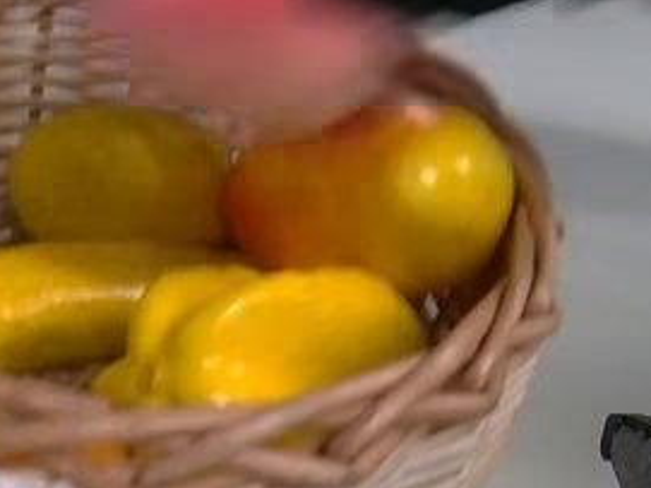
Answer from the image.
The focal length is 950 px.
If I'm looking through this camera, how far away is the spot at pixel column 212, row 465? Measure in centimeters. 14.6
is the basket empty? no, it has several things in it.
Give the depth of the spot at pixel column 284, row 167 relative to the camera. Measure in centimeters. 24.4
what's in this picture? a woven basket holding shiny yellow and reddish pieces that look like fake fruit or veg, sitting on a pale surface, with a blurry pink shape at the top.
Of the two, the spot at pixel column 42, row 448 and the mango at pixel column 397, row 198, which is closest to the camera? spot at pixel column 42, row 448
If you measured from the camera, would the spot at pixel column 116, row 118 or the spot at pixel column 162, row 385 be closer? spot at pixel column 162, row 385
